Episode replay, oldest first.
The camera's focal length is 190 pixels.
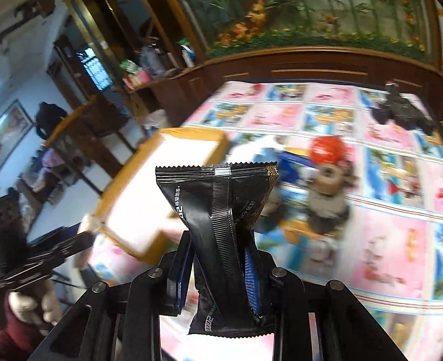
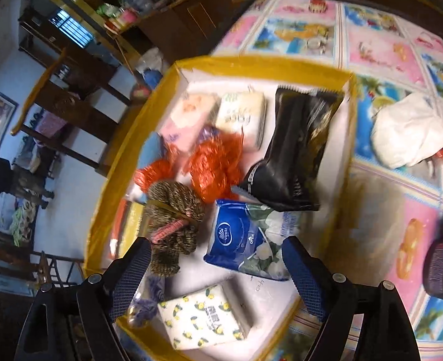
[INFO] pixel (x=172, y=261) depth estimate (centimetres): 15.5
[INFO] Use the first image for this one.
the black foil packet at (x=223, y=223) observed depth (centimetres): 8.3
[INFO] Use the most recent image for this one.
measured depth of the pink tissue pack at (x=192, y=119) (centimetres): 21.6
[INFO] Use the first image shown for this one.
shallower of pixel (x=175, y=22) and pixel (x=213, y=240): pixel (x=213, y=240)
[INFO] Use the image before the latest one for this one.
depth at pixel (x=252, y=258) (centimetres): 8.2
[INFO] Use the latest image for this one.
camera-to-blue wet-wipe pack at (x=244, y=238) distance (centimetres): 14.9
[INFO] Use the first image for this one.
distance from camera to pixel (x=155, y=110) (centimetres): 204.3
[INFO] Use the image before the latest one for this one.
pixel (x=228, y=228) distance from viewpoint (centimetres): 8.2
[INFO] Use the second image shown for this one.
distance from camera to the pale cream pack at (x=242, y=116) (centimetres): 19.8
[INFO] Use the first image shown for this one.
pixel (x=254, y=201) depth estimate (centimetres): 9.1
